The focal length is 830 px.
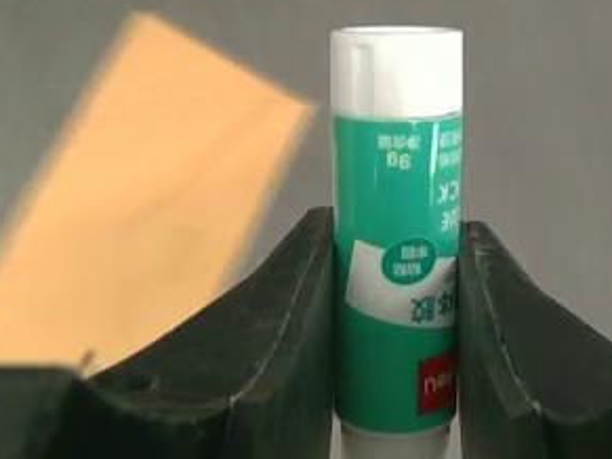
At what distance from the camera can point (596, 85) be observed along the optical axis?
56.5 cm

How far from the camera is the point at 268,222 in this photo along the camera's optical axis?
1.554 ft

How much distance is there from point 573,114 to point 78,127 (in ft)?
1.070

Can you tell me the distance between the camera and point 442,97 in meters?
0.112

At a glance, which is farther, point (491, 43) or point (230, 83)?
point (491, 43)

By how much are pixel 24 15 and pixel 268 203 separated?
161 mm

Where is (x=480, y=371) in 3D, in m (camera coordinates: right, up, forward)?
(0.020, -0.016, 0.094)

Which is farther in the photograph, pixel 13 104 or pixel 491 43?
pixel 491 43

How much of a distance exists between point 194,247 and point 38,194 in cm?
8.3

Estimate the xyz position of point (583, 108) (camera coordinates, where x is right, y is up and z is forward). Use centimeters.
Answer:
(19.6, 8.5, 56.0)

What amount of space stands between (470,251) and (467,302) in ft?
0.047

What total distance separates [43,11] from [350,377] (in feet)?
1.207

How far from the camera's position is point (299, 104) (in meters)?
0.483

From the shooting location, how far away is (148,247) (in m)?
0.448

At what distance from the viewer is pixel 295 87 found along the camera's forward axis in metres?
0.484

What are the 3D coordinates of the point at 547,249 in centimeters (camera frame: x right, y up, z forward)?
(16.2, -1.4, 54.1)

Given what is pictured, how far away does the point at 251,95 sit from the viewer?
0.473m

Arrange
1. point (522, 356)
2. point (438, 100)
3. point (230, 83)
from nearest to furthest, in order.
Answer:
point (522, 356), point (438, 100), point (230, 83)

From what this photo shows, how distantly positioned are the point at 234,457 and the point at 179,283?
39.3 centimetres

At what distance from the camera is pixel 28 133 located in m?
0.432

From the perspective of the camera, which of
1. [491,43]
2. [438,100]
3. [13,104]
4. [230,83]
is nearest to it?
[438,100]

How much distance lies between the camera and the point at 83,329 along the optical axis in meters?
0.435

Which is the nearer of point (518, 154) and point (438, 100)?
point (438, 100)
